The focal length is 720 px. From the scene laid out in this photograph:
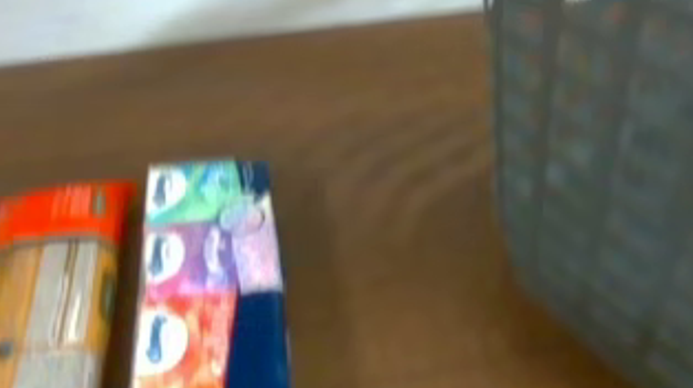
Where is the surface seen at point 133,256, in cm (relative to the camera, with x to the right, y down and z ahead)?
(-13.5, 4.0, 45.5)

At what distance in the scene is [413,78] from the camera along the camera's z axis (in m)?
0.60

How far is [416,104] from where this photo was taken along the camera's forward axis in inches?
22.59

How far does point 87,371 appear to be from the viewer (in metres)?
0.38

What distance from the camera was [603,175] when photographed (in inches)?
11.81

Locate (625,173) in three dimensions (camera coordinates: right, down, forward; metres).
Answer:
(0.112, -0.009, 0.288)

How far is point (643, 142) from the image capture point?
27.1 cm

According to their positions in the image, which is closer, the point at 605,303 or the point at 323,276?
the point at 605,303

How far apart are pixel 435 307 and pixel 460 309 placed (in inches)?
0.55

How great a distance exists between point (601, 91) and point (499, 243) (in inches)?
7.73

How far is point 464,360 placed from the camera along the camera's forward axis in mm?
398

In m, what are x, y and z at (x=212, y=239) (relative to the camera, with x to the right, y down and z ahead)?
(-0.074, 0.025, 0.400)

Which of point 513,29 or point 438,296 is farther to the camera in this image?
point 438,296

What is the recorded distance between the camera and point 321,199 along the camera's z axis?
19.62 inches

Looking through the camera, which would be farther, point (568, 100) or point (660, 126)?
point (568, 100)

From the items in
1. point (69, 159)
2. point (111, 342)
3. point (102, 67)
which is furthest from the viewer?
point (102, 67)

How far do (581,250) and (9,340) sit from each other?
11.88 inches

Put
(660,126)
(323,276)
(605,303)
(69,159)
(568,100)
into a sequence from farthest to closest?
(69,159) → (323,276) → (605,303) → (568,100) → (660,126)

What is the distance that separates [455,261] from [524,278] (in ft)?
0.16

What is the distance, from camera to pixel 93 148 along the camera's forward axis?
1.814 ft

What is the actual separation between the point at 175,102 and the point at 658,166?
0.42m

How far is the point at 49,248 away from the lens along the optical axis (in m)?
0.43
